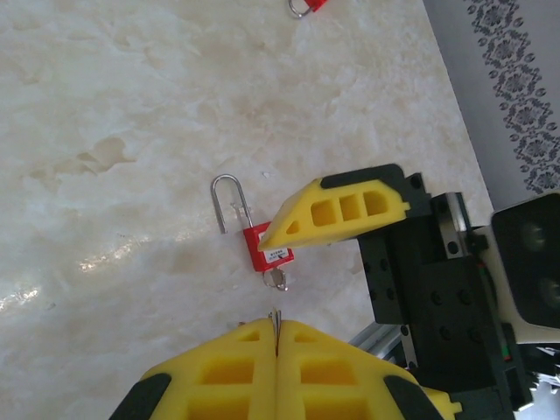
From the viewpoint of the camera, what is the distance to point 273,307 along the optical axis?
357mm

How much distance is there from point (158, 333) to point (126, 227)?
3.75 inches

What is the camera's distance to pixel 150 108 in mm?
319

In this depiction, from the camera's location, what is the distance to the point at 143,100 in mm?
317

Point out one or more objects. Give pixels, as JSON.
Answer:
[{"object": "red padlock", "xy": [257, 251]}]

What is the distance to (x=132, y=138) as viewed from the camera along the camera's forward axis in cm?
30.7

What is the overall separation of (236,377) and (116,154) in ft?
0.894

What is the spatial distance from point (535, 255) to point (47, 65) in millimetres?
348

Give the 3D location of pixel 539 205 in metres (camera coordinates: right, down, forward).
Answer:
(0.088, -0.003, 0.113)

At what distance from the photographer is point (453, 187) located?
56.5 centimetres

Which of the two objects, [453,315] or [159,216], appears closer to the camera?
[453,315]

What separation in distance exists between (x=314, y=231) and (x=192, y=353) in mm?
83

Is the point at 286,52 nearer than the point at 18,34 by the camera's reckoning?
No

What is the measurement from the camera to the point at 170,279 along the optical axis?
0.307 m

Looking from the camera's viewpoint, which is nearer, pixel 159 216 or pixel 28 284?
pixel 28 284

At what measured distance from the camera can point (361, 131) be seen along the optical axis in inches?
18.39

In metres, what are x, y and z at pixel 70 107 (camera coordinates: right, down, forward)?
(-0.170, -0.088, 0.284)

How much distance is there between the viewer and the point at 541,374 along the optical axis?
35.8 centimetres
